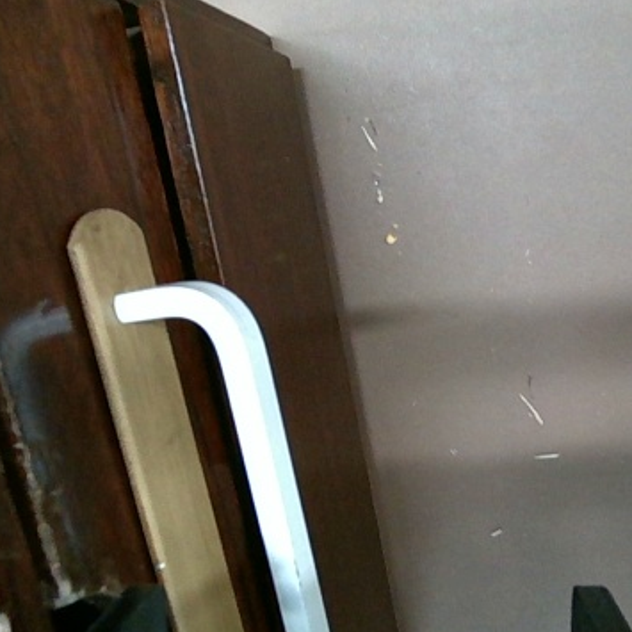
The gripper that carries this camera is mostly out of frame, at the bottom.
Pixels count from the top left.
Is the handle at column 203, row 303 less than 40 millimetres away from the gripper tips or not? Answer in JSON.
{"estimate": false}

